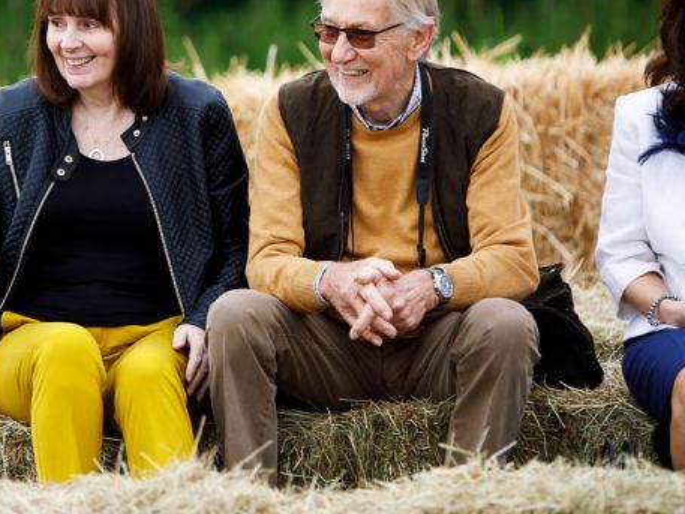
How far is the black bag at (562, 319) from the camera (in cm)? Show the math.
Edge pixels: (542, 266), (580, 389)
True span ≈ 31.1 cm
Span in pixels = √((580 − 542)² + (389 − 266)²) = 129 px
Focal length ≈ 2930 px
Depth = focal length × true span / span in pixels = 2930 × 31.1 / 129 = 706.4 cm
